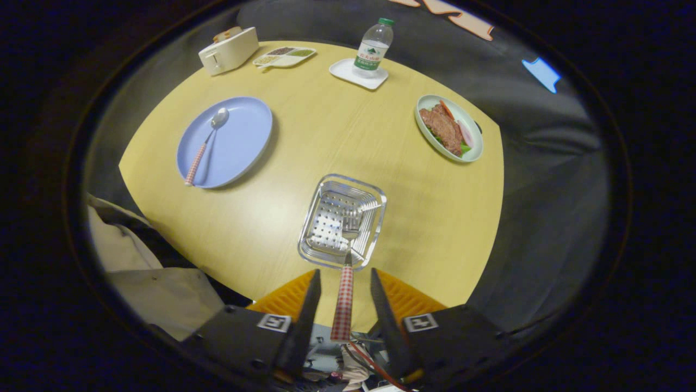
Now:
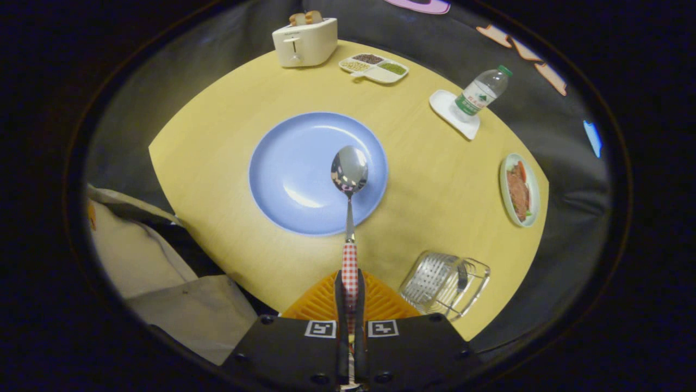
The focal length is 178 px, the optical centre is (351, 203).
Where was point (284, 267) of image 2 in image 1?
[211, 230]
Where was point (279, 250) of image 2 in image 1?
[206, 215]
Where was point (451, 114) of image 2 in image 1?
[354, 74]
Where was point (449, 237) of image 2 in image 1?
[359, 180]
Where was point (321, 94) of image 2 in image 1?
[236, 88]
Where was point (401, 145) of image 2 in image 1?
[296, 108]
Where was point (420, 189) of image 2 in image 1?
[315, 139]
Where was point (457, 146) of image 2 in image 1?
[359, 98]
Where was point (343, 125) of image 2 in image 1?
[246, 105]
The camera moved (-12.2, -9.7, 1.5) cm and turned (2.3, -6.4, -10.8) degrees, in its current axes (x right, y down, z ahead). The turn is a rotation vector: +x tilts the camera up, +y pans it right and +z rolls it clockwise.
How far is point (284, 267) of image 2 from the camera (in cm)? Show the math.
Match in image 1: (211, 230)
Lens distortion: too large to triangulate
Depth ≈ 25.4 cm
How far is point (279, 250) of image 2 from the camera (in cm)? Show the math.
Match in image 1: (206, 215)
Lens distortion: too large to triangulate
Depth ≈ 25.7 cm
